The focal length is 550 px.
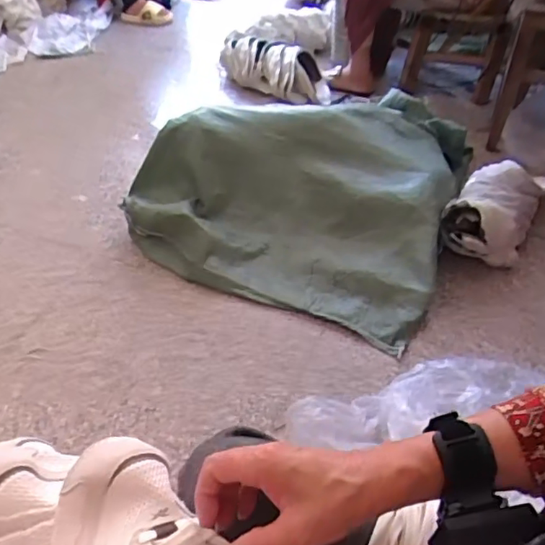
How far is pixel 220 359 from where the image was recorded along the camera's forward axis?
1.131m

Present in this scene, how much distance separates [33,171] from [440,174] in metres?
1.200

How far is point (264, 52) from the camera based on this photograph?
6.683 feet

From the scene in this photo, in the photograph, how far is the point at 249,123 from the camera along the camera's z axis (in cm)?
141.7

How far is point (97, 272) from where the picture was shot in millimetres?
1326

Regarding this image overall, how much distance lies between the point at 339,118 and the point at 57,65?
1538 mm

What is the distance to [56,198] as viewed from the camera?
1.570 m

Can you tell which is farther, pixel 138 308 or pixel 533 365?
pixel 138 308

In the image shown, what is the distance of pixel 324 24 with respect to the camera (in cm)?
225.4

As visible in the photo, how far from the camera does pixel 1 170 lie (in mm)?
1690

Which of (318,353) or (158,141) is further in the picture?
(158,141)

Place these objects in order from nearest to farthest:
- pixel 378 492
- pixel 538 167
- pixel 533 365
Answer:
pixel 378 492 < pixel 533 365 < pixel 538 167

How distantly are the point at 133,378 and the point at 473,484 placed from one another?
0.838 m

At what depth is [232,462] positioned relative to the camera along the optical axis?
1.225 feet

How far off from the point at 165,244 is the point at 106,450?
3.190 feet

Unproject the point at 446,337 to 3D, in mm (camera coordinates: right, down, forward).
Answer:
(367, 138, 1154)

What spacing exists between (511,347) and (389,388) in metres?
0.301

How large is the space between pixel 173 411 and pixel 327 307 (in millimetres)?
401

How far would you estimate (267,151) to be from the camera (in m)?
1.375

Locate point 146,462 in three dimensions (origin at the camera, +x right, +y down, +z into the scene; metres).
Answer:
(-0.093, 0.140, 0.402)

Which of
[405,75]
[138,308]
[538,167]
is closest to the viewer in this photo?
[138,308]

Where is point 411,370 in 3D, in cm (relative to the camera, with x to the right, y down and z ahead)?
(27.6, 19.3, 108.2)

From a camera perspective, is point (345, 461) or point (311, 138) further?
point (311, 138)
